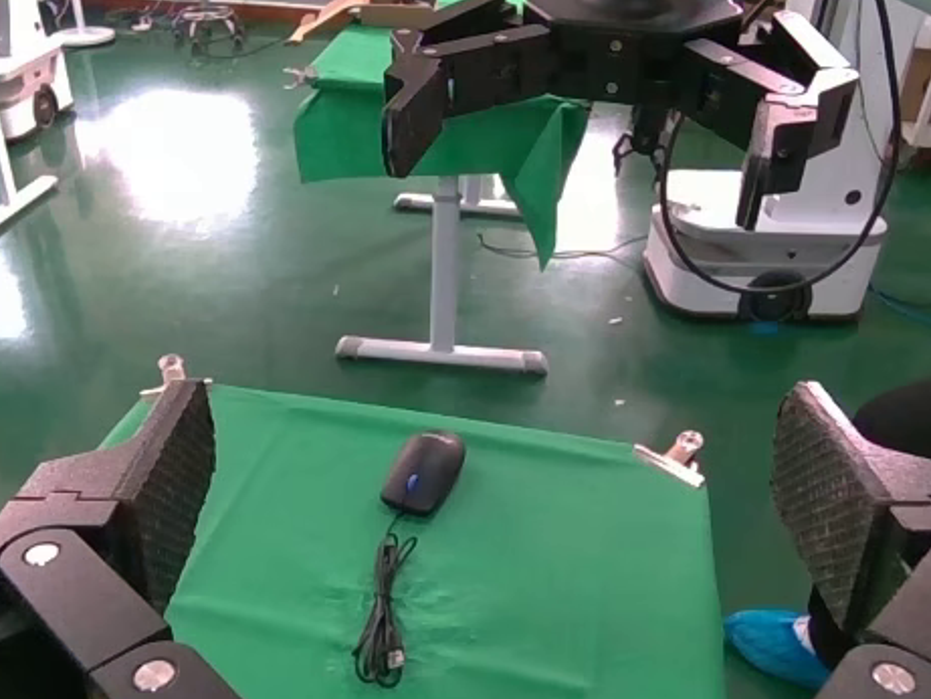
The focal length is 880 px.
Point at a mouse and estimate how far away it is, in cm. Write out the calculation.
Location: (423, 469)
Edge pixels: (396, 458), (454, 487)
Size in pixels = sqrt((454 - 396)^2 + (487 - 458)^2) = 65 px
Actual size: about 6.3 cm
Distance from the camera = focal length * actual size / size in pixels = 880 * 6.3 / 65 = 85.3 cm
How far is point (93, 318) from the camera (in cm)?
268.0
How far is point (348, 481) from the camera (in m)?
0.86
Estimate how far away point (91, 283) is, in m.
2.86
